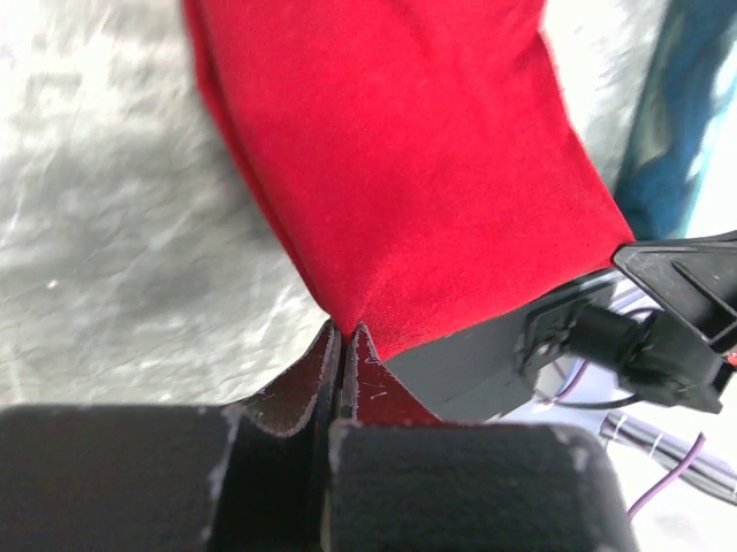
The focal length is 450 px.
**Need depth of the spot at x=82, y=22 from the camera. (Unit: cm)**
15.0 centimetres

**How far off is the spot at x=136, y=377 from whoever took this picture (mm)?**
201 millimetres

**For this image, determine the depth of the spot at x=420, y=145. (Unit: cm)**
23.7 centimetres

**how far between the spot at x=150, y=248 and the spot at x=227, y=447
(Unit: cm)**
17.4 centimetres

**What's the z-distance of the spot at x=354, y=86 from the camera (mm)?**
215 millimetres

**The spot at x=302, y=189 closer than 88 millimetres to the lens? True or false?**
false

